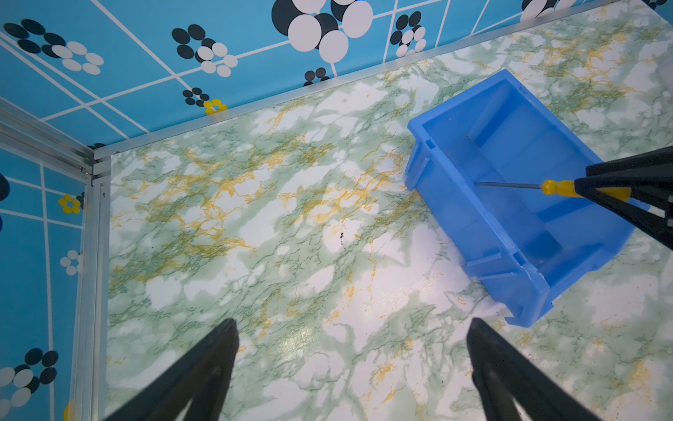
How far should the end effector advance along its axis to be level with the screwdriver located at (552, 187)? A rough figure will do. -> Something like 7 inches.
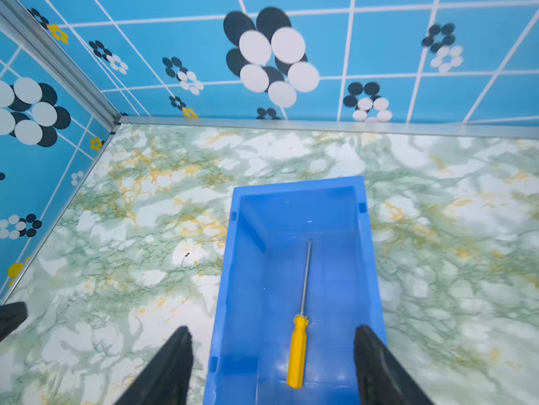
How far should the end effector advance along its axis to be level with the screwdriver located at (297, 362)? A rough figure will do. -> Something like 5 inches.
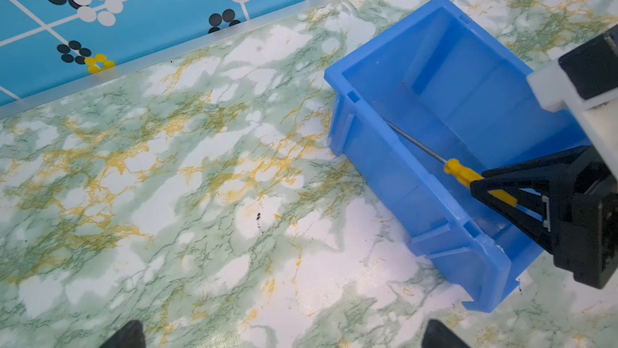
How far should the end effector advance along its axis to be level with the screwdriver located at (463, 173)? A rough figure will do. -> Something like 8 inches.
